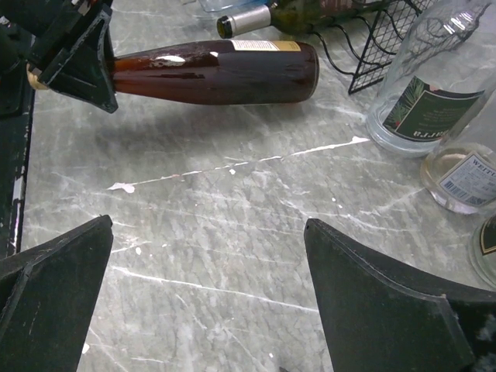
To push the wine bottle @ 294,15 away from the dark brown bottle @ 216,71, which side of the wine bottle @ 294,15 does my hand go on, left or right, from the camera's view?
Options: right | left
left
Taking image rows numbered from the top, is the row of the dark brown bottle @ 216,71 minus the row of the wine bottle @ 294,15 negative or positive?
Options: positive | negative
positive
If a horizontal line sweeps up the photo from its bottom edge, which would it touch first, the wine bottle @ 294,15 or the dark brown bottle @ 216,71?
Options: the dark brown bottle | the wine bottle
the dark brown bottle
